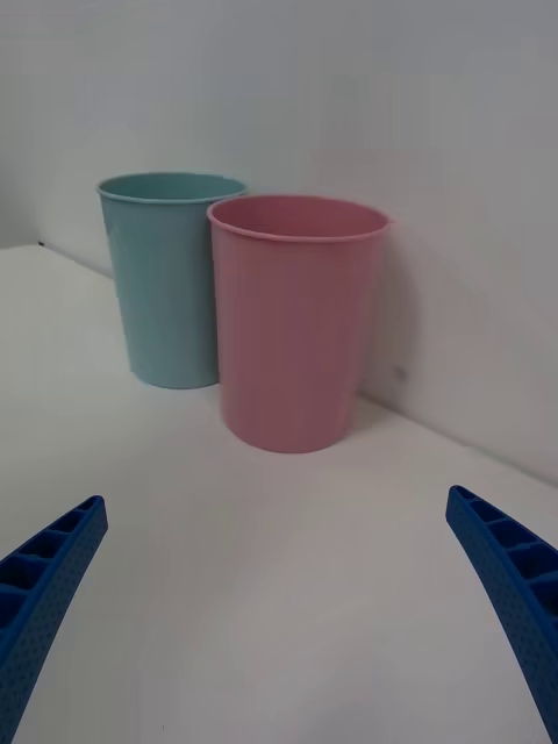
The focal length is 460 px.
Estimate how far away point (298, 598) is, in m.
0.34
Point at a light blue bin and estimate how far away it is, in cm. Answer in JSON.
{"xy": [170, 278], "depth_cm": 47.5}
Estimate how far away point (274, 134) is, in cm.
49.6
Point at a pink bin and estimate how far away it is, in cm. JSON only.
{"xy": [295, 324], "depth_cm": 38.6}
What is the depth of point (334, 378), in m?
0.43
